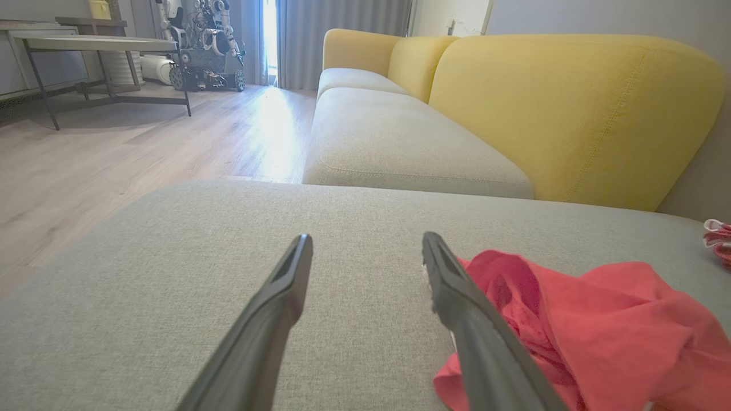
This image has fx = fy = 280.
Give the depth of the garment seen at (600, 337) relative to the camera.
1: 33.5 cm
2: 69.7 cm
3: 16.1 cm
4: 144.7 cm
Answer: 3
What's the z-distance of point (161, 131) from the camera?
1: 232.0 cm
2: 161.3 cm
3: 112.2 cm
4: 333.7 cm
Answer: 2
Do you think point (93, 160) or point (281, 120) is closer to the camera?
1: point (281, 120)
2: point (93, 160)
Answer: 2
